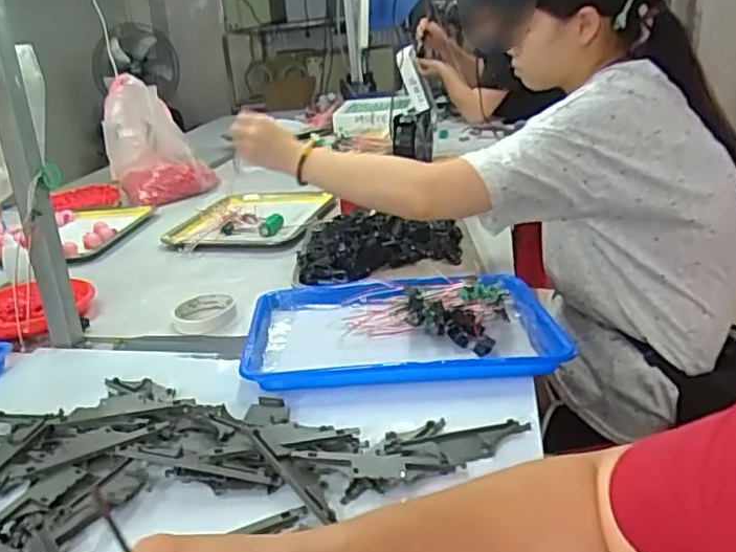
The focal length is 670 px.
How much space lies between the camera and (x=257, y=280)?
1020 mm

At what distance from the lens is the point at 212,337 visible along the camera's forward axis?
2.681 ft

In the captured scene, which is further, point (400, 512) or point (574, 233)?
point (574, 233)

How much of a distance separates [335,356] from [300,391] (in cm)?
7.7

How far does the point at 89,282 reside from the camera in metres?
0.990

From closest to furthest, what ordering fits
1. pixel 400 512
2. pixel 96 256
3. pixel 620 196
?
pixel 400 512, pixel 620 196, pixel 96 256

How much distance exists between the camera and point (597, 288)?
104.8 cm

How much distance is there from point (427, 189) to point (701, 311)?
455 millimetres

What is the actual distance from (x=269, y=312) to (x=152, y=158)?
0.944m

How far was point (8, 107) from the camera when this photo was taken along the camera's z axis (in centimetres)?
72.4

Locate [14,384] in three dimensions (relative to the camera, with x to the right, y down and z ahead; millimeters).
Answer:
(-407, 126, 718)

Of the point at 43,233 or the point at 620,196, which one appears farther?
the point at 620,196

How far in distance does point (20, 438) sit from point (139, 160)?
1.161m

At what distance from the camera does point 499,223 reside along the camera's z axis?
1.003 metres

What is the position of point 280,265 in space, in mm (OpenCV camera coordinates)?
(-143, -16, 1069)

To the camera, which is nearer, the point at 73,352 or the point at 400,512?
the point at 400,512

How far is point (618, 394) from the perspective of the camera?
3.551 feet

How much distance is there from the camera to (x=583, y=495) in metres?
0.375

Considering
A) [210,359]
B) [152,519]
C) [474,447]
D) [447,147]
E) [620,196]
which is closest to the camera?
[152,519]

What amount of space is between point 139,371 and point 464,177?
496mm

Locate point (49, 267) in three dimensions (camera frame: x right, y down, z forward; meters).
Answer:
(-0.395, -0.011, 0.785)

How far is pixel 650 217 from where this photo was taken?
3.385 ft

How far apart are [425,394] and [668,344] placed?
54.5 cm
